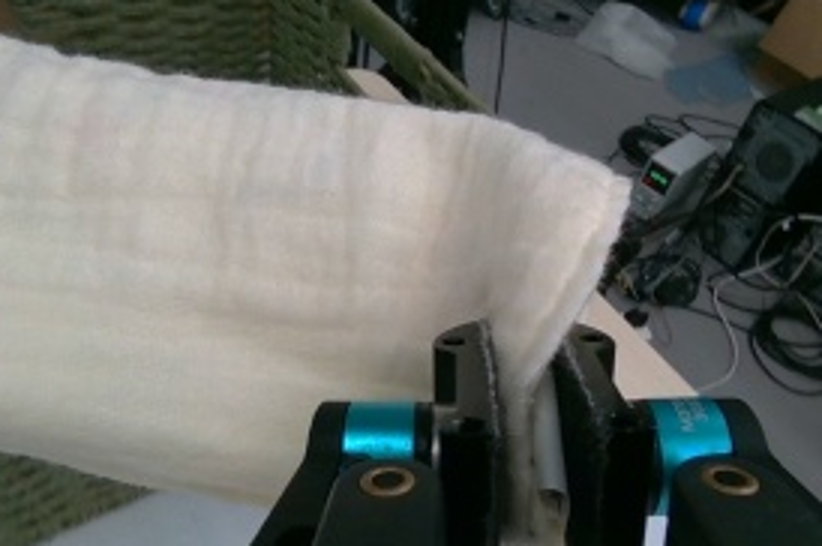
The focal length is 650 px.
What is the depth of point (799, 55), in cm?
213.0
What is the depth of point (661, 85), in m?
2.127
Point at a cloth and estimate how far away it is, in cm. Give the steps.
Position in the image: (142, 256)
Endpoints: (143, 481), (224, 84)
Span in the image = √((224 - 143)² + (481 - 84)²) = 405 px
Physical span ≈ 9.2 cm
Distance from the camera = focal length × physical span / span in the image = 650 × 9.2 / 405 = 14.8 cm
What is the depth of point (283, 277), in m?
0.139
